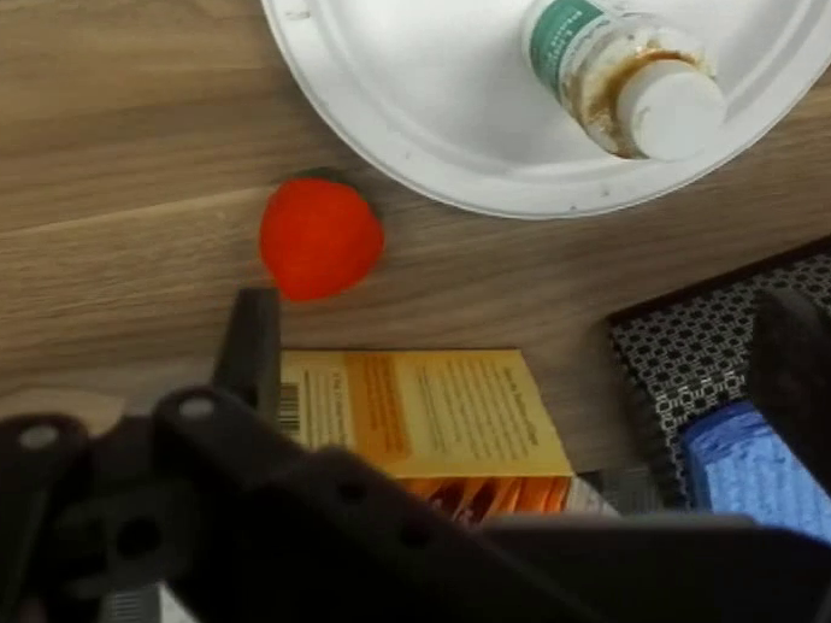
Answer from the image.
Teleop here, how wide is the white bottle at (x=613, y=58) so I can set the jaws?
Best guess: 38 millimetres.
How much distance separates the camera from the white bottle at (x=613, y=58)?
About 252 millimetres from the camera.
